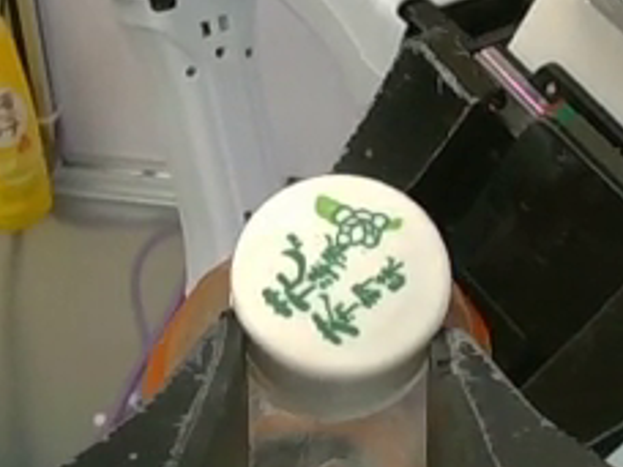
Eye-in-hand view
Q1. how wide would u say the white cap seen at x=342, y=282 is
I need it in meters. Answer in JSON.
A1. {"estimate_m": 0.029}

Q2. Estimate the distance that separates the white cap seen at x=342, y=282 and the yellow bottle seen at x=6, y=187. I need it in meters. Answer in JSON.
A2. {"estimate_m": 0.762}

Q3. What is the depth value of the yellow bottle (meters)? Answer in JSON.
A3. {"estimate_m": 0.854}

